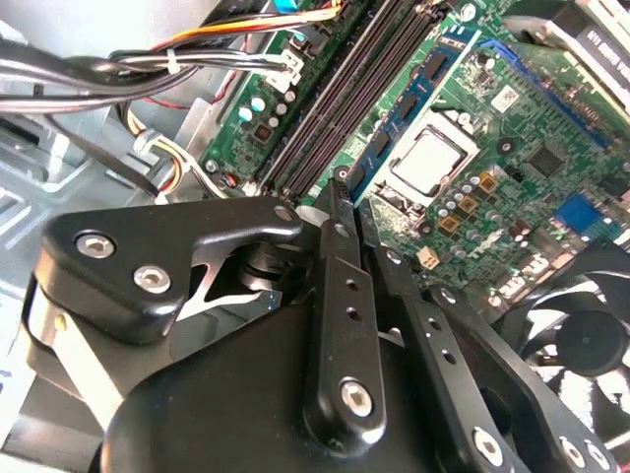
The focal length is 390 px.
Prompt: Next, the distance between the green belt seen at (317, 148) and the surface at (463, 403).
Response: No green belt in view, so I can't say.

